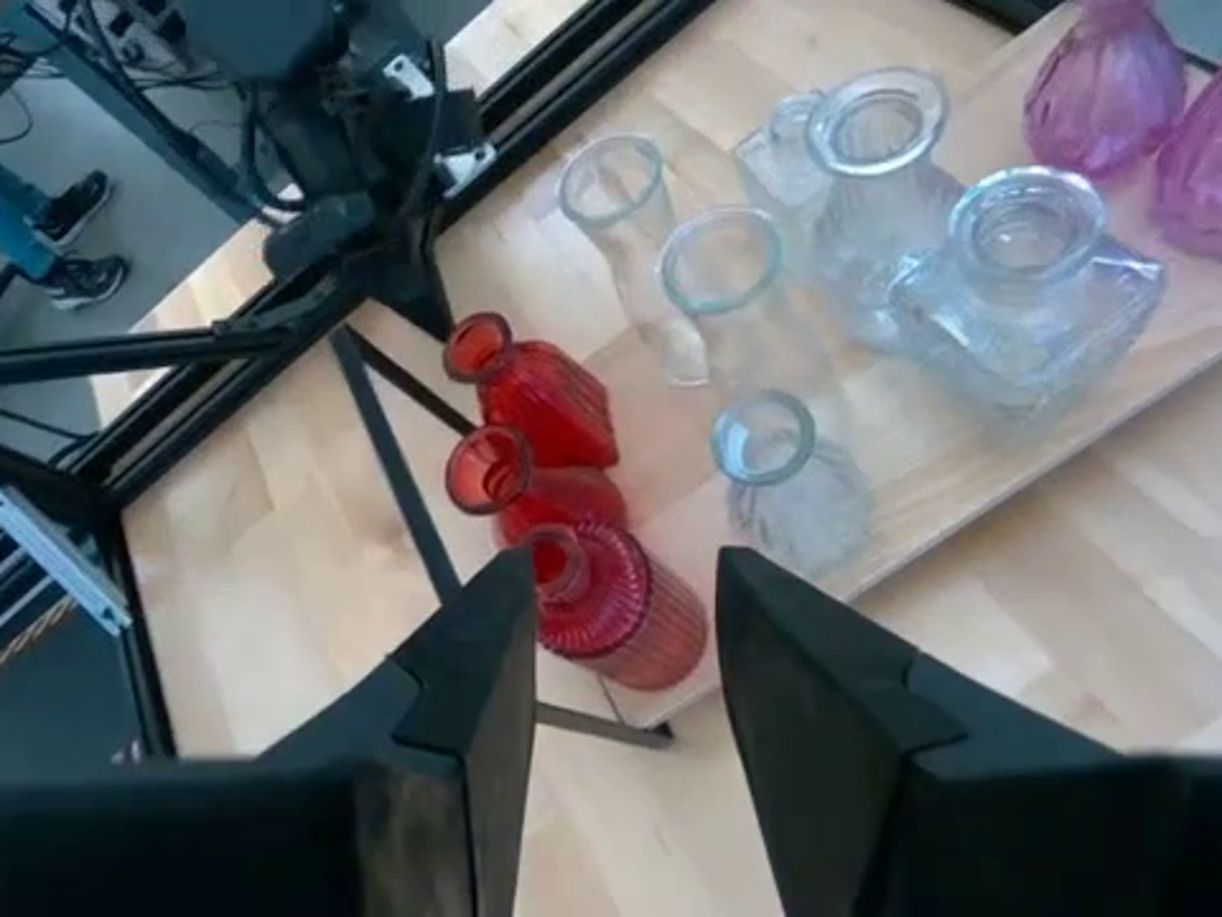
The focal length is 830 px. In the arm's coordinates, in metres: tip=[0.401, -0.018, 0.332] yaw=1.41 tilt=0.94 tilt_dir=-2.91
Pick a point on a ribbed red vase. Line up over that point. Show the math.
Ribbed red vase: pixel (540, 393)
Spot straight below the gripper: (895, 802)
Gap right in the image ≈ -0.117 m
Gap up in the image ≈ 0.182 m
Image right, in the arm's axes = (cos(yaw), sin(yaw)) = (cos(1.41), sin(1.41)) = (0.160, 0.987)
Image up, in the arm's axes = (-sin(yaw), cos(yaw)) = (-0.987, 0.160)
Move = gap right × image right + gap up × image up = -0.117 × (0.160, 0.987) + 0.182 × (-0.987, 0.160) = (-0.198, -0.086) m
Target = tip + move = (0.401, -0.018) + (-0.198, -0.086) = (0.203, -0.104) m
Distance to move = √((-0.198)² + (-0.086)²) = 0.216 m
Lined up before the move (within 0.02 m)? 0.216 ≥ 0.02, so no
